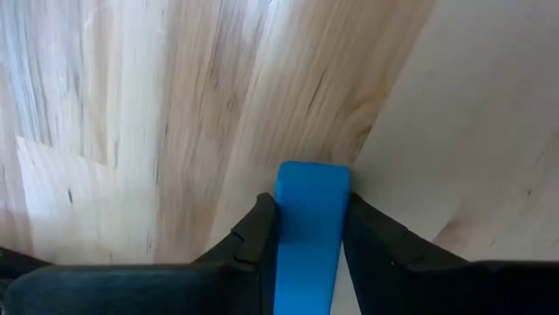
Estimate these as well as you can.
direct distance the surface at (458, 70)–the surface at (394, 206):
47mm.
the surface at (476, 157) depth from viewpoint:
87mm.
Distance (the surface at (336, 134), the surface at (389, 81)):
21mm.
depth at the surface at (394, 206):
99mm.
